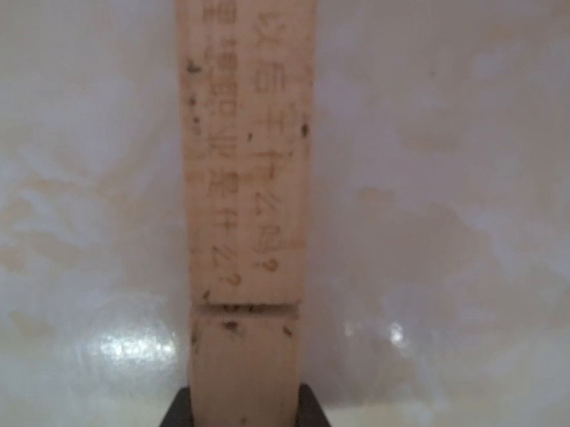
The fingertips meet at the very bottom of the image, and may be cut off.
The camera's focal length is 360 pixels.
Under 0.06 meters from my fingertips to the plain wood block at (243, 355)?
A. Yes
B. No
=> A. Yes
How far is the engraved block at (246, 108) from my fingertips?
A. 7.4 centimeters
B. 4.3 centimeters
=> A. 7.4 centimeters
